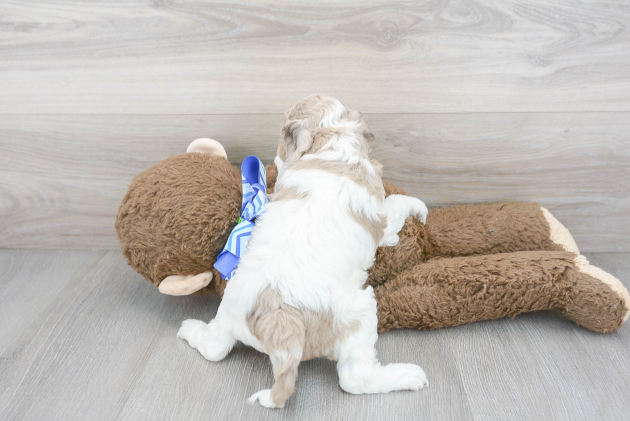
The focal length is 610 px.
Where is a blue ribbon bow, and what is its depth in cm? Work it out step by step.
Position in the image: (246, 214)
Edges: (225, 277), (260, 161)
Apparent size = sqrt((260 - 225)^2 + (277 - 161)^2) = 121 px
Real size ≈ 11.5 cm
Depth = focal length * real size / apparent size = 610 * 11.5 / 121 = 58.0 cm
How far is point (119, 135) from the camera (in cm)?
69.9
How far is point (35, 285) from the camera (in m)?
0.707
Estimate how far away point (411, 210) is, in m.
0.632
